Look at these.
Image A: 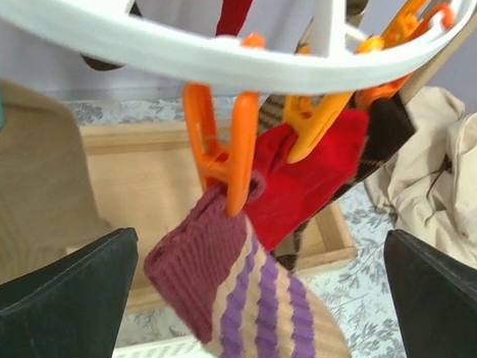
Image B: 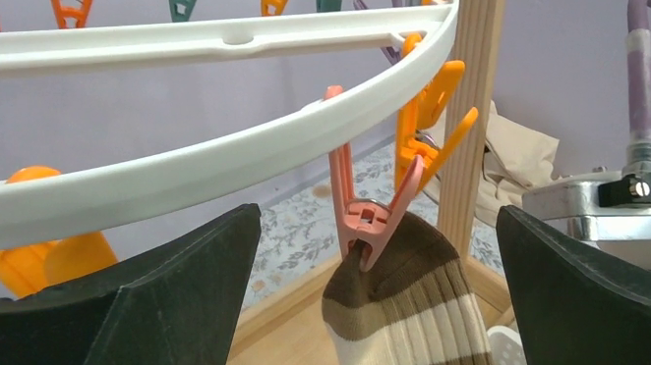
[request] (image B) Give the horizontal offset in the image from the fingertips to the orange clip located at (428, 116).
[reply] 0.9 inches right
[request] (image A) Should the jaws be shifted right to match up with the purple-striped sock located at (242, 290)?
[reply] No
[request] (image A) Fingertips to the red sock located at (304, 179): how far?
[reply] Around 4.3 inches
